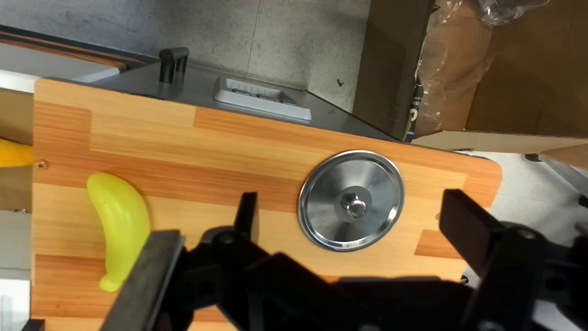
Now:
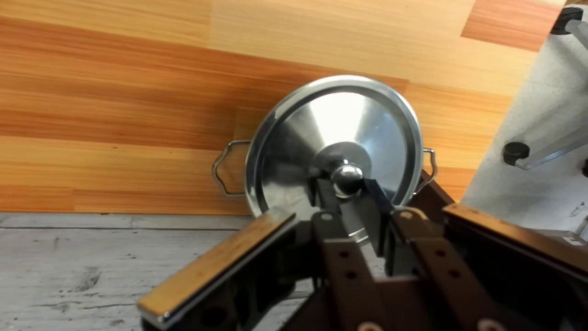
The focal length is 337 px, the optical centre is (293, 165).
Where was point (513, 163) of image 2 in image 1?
hidden
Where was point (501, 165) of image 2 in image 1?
hidden
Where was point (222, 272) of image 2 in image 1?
on the gripper
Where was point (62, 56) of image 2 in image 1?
hidden
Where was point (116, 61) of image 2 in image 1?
hidden
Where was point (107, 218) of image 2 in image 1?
out of view
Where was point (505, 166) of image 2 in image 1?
hidden
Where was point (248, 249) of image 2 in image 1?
on the gripper
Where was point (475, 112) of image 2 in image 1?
hidden
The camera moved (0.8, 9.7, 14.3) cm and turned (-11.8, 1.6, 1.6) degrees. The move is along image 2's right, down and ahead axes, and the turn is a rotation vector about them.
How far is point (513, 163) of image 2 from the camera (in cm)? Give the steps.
In image 1: hidden, so can't triangulate
Depth by eye: about 113.6 cm
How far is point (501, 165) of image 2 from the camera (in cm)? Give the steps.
In image 1: hidden, so can't triangulate
Depth by eye: about 116.8 cm
